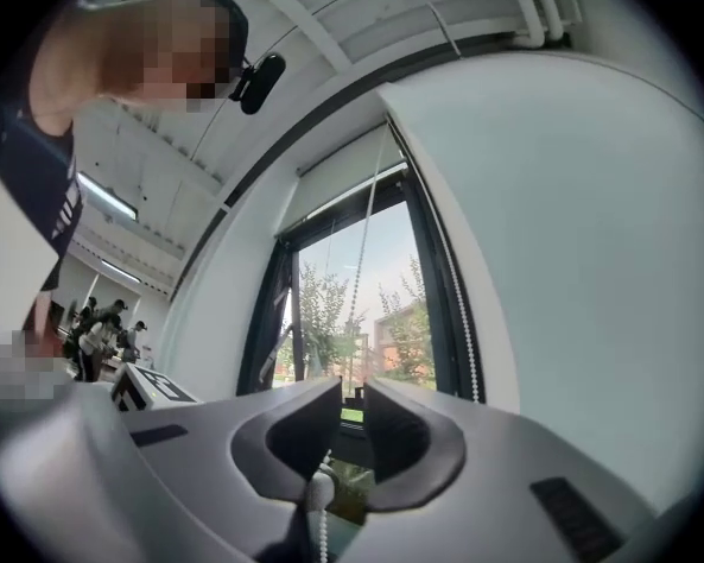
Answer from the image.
**How far does the surface at x=308, y=273 lie from the point of view of this shot?
A) 0.43 meters
B) 0.88 meters
C) 0.61 meters**
B) 0.88 meters

**Estimate depth: the surface at x=427, y=210.
A) 0.21 meters
B) 0.43 meters**
B) 0.43 meters

**Need depth of the surface at x=439, y=318 from the camera.
A) 0.33 meters
B) 0.16 meters**
A) 0.33 meters

